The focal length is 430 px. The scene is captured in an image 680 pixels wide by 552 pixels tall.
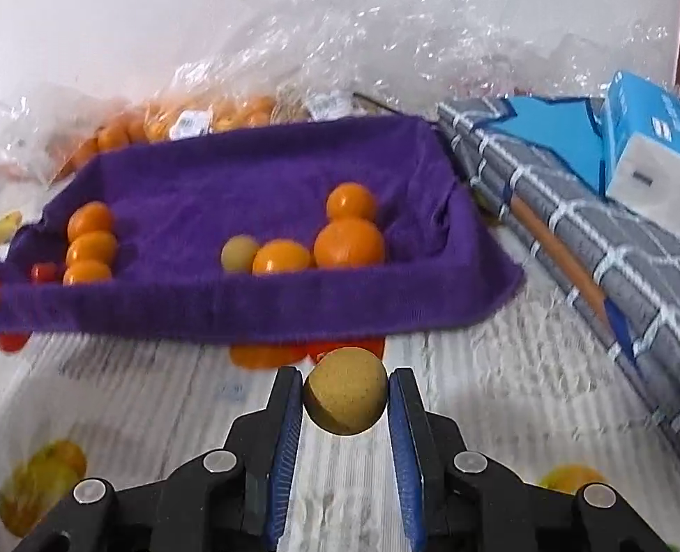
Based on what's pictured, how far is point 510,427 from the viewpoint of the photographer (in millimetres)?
173

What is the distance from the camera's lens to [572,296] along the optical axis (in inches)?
8.49

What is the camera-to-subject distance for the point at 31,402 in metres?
0.20

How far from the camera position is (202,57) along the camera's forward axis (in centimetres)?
47.2

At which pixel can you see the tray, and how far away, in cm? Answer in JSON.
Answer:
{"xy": [267, 173], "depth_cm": 36.5}

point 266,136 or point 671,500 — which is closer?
point 671,500

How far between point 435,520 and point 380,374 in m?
0.05

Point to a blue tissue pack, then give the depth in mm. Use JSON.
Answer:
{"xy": [660, 152], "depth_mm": 209}

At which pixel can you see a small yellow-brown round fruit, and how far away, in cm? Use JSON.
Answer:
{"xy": [346, 399], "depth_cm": 10.9}

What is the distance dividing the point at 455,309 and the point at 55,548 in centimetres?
19.5

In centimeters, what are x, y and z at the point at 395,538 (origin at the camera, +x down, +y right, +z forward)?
(10.2, 2.1, 14.3)

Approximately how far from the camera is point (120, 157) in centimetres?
37.7

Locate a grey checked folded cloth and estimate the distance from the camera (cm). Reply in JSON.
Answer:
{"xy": [649, 271], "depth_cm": 17.6}

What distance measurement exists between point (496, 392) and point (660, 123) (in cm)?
21.9

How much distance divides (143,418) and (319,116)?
31.2 cm

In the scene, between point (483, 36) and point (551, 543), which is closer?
point (551, 543)

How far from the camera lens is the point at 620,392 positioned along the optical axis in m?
0.17

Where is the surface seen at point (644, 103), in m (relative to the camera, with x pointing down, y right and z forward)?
(-0.129, 0.227, 0.243)

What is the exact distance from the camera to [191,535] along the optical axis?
58 mm

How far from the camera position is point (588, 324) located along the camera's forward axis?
20.4 centimetres

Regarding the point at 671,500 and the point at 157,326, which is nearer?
the point at 671,500
